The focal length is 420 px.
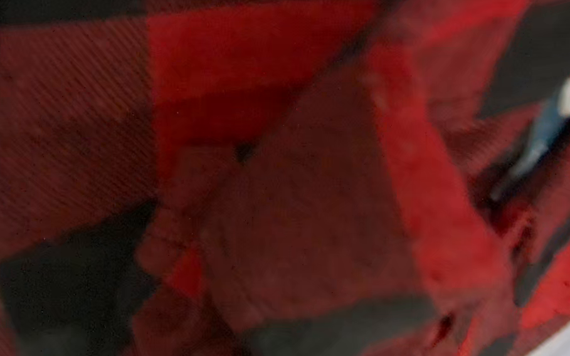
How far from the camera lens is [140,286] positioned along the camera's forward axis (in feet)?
0.27

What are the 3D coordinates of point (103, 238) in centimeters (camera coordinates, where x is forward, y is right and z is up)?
(7.6, -3.4, -1.1)

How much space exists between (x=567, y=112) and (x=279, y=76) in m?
0.08

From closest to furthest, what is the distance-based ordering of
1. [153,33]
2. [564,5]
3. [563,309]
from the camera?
[153,33] → [564,5] → [563,309]

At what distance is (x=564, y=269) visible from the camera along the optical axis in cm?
16.9

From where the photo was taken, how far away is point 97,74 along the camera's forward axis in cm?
6.1

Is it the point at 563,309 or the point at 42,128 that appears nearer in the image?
the point at 42,128

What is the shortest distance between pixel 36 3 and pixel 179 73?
0.02 metres

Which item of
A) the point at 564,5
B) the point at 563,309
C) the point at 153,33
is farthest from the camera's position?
the point at 563,309

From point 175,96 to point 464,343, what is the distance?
12.1 centimetres

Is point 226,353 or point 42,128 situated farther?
point 226,353

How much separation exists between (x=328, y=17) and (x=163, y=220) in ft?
0.15

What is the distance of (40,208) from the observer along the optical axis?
0.223 feet

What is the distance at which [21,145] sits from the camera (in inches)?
2.43

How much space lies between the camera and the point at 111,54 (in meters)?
0.06

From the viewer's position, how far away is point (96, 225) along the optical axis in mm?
74

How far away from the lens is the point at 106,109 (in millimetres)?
65

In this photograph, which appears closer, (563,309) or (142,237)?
(142,237)

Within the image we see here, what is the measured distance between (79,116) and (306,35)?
39mm

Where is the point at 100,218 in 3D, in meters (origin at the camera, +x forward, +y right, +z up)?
(0.074, -0.034, -0.007)

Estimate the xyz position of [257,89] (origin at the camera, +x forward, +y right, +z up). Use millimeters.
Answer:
(74, -5, 15)

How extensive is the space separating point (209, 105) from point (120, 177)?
0.065 feet

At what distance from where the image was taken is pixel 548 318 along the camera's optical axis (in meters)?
0.18
